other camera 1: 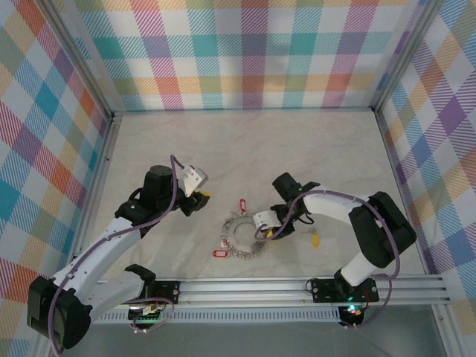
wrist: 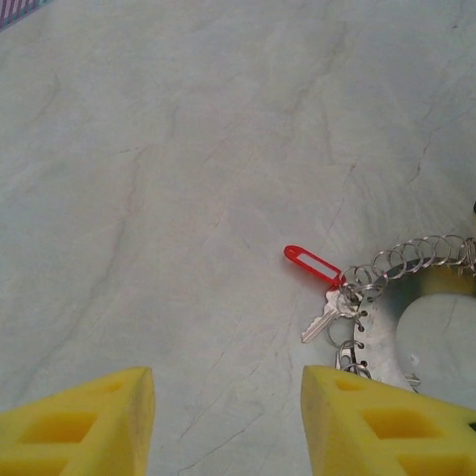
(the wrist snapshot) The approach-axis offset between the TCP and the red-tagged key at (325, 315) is 151 mm.
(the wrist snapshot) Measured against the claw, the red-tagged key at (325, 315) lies right.
